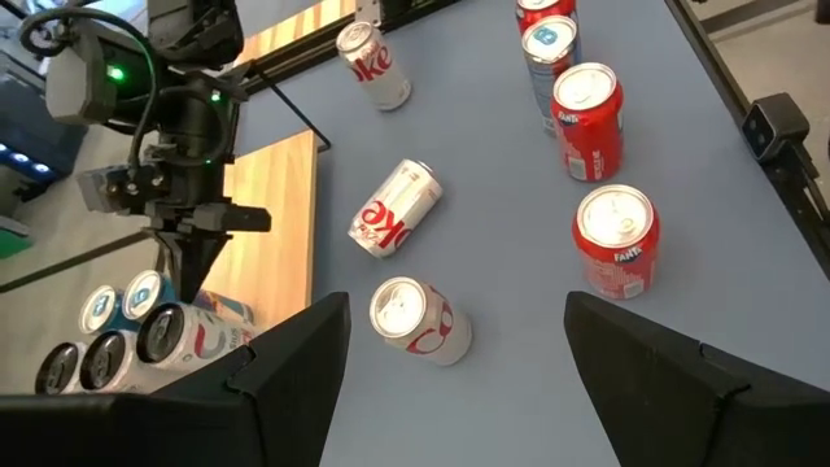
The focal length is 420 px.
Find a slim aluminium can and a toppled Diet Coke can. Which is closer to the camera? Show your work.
Slim aluminium can: at (186, 337), depth ≈ 35.8 cm
Toppled Diet Coke can: at (398, 205), depth ≈ 48.9 cm
Compare the depths: 35.8 < 48.9
Answer: slim aluminium can
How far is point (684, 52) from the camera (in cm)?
48.2
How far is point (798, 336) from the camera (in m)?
0.336
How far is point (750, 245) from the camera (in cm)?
37.5
